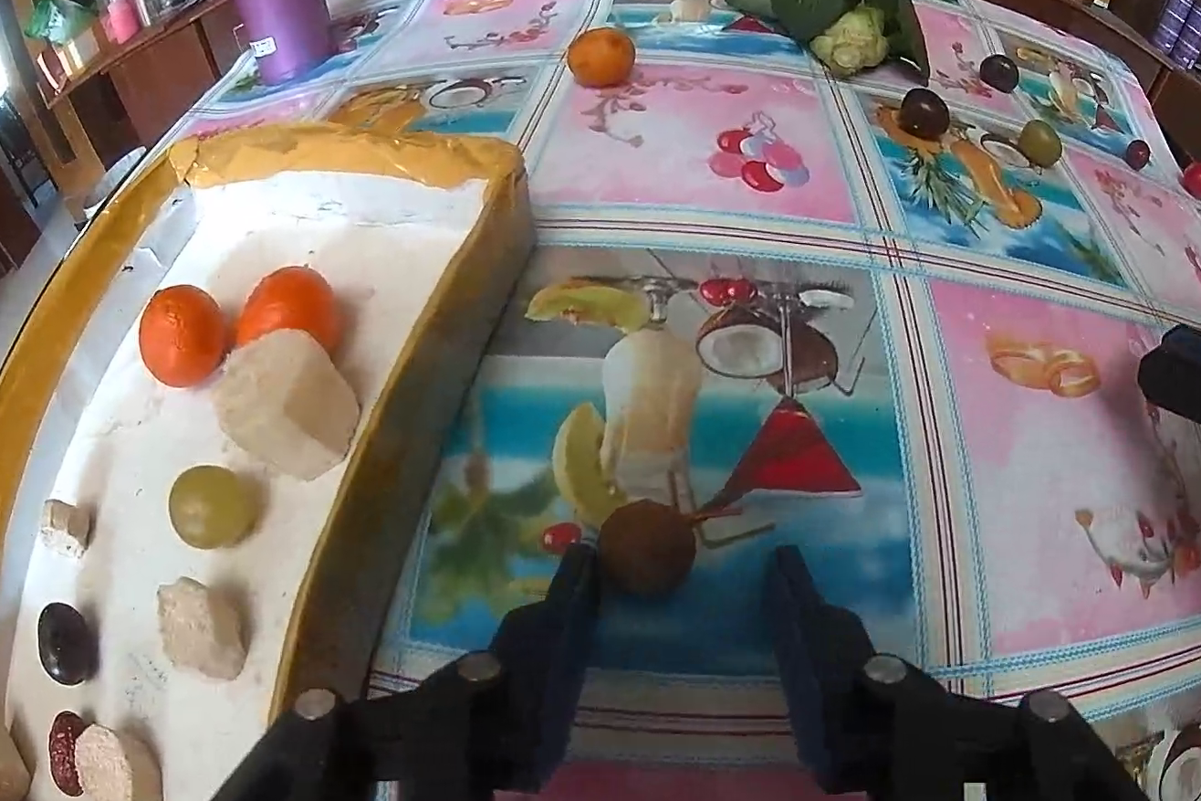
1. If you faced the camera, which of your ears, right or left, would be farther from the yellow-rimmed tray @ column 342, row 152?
Left.
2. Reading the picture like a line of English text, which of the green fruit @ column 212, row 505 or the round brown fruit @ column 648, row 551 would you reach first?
The green fruit.
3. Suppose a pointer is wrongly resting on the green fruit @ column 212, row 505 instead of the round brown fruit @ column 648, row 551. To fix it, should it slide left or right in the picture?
Right.
